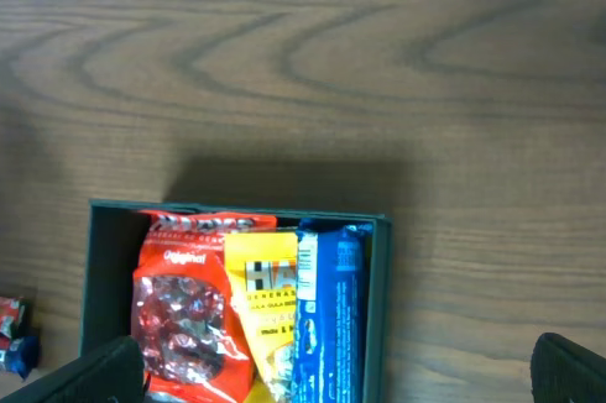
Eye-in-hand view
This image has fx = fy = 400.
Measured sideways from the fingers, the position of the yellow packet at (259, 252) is 5.1 cm to the left.
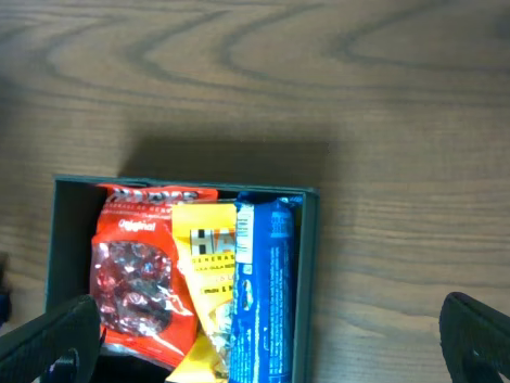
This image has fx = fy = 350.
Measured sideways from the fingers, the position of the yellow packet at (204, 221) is 4.9 cm to the left.
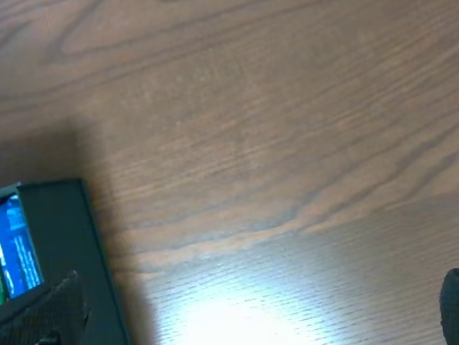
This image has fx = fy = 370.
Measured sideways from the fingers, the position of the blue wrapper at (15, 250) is 20.3 cm to the left.
